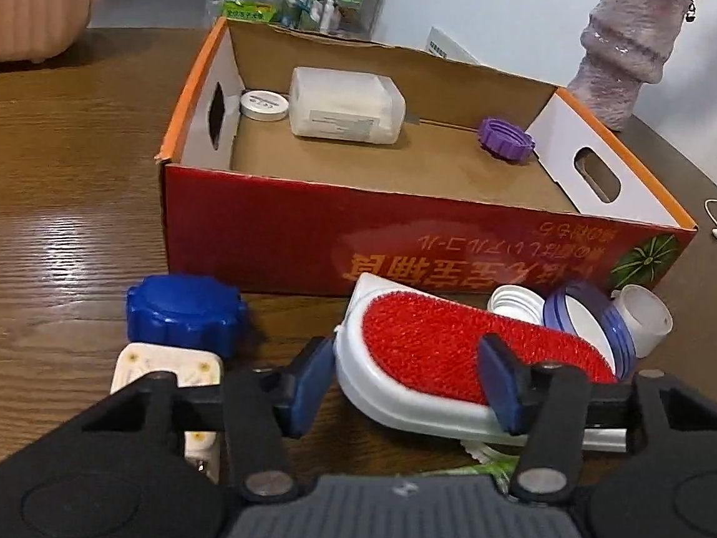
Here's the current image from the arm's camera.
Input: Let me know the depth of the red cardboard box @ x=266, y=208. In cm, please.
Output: 18.9
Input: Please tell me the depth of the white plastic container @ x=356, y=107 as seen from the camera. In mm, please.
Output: 342
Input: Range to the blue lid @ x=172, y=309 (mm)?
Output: 162
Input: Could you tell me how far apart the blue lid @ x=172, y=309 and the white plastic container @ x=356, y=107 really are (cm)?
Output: 22.4
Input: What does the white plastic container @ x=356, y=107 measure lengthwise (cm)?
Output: 9.0
